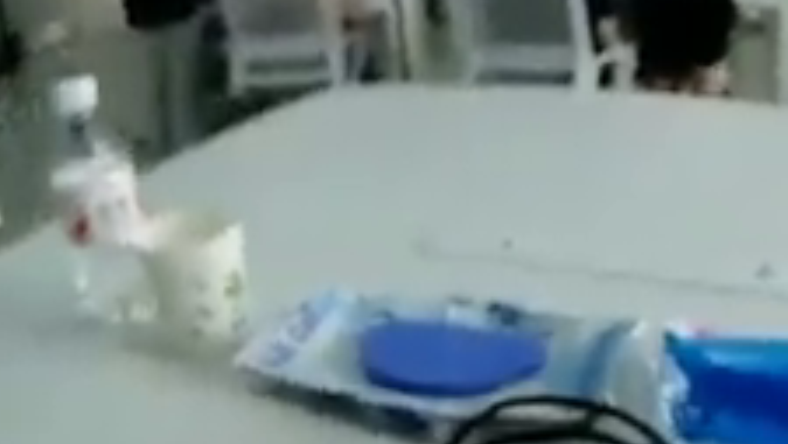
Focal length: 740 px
Prompt: I want to know how far the white paper cup is from the camera.
(A) 28.8 cm
(B) 13.6 cm
(C) 19.8 cm
(D) 42.0 cm
Response: (D) 42.0 cm

Prompt: I want to know how far the blue disc is from the camera.
(A) 81.5 cm
(B) 40.5 cm
Response: (B) 40.5 cm

Prompt: I'm curious how wide the white paper cup is.
(A) 5.8 cm
(B) 11.0 cm
(C) 3.0 cm
(D) 1.6 cm
Response: (A) 5.8 cm

